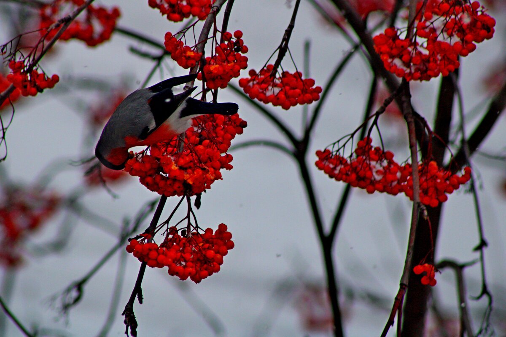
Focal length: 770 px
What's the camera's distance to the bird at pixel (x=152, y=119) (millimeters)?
729 mm.
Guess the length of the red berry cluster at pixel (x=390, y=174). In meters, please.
0.143 m.
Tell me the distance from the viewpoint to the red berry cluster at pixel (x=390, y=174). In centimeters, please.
72.6 cm.
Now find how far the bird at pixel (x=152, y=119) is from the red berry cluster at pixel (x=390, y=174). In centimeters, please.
22.9 cm.
